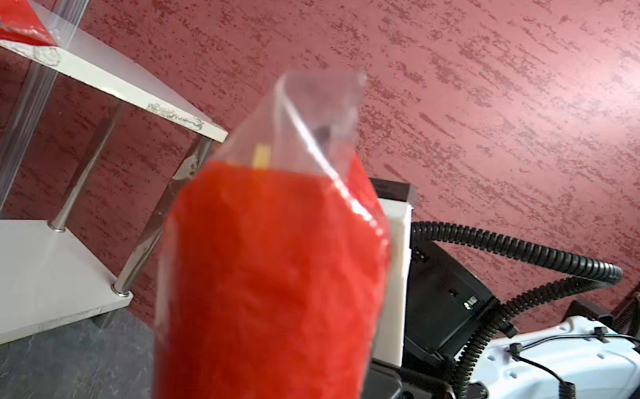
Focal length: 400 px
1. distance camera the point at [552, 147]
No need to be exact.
72 cm
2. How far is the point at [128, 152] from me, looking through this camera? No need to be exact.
70 cm
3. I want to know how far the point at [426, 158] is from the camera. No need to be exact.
72 cm
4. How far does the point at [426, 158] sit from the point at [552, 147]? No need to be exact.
18 cm
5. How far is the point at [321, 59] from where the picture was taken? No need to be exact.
70 cm
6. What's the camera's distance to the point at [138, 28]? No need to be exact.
68 cm
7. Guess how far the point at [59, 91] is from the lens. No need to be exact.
68 cm
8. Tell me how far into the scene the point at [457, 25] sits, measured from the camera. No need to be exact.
70 cm
